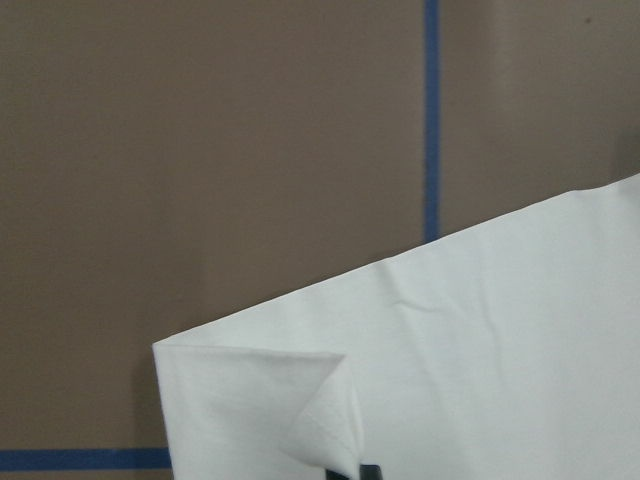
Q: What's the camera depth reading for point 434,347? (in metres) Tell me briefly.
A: Close to 0.265 meters.
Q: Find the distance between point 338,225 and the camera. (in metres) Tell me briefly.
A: It's about 0.271 meters away.
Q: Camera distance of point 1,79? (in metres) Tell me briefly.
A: About 0.252 meters.
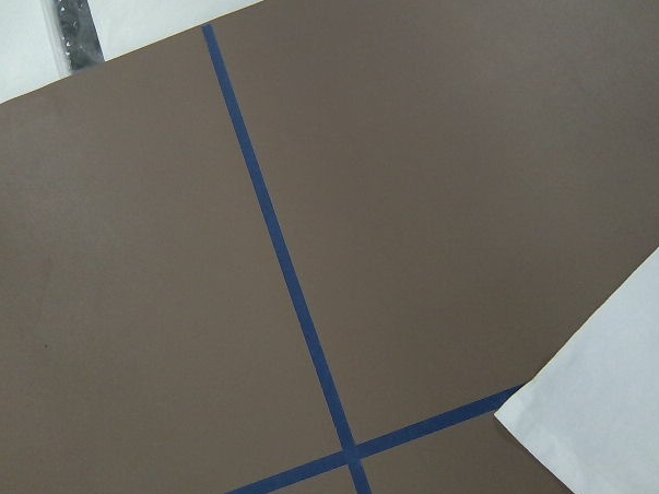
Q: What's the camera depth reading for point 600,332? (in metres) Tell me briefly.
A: Close to 0.369 meters.
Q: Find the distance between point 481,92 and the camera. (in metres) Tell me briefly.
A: It's about 0.426 meters away.
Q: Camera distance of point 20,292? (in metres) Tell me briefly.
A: About 0.429 meters.
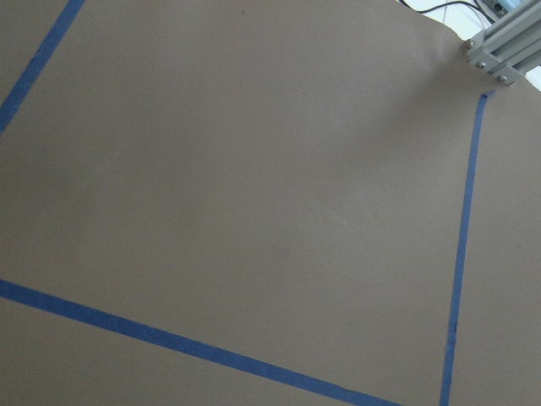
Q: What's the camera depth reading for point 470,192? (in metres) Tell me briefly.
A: Close to 0.400 meters.
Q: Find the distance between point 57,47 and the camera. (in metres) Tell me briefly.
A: It's about 0.290 meters away.
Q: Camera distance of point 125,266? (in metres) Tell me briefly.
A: About 0.271 meters.
